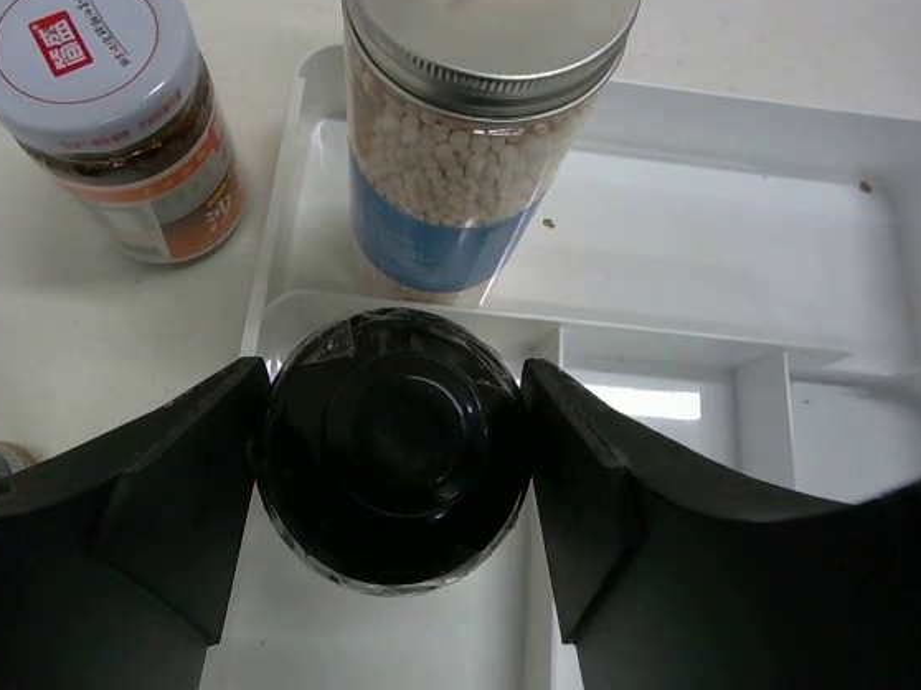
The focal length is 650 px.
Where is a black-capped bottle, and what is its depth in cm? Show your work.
Position in the image: (393, 476)
Edges: (356, 587), (434, 317)
Size in pixels = sqrt((434 - 356)^2 + (587 - 317)^2) = 281 px
Real size ≈ 5.3 cm
Depth = focal length * real size / size in pixels = 650 * 5.3 / 281 = 12.3 cm
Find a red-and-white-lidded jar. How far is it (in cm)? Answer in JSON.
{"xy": [104, 104], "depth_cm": 17.1}
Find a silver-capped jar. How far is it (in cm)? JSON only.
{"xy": [484, 80], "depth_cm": 11.6}
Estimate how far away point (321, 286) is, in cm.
25.6
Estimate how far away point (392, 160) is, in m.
0.150
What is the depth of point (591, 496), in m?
0.093
